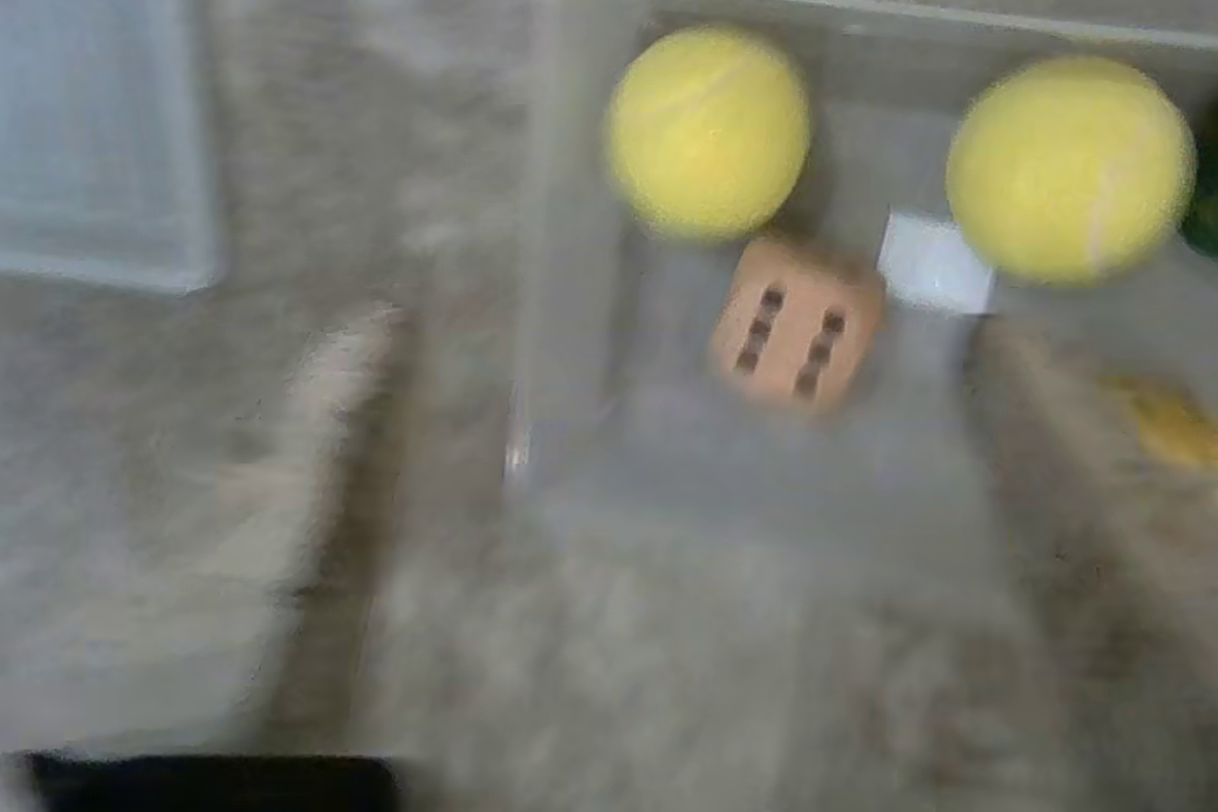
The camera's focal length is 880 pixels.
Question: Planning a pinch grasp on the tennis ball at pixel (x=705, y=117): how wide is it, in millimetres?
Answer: roughly 68 mm

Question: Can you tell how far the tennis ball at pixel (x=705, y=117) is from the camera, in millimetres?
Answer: roughly 279 mm

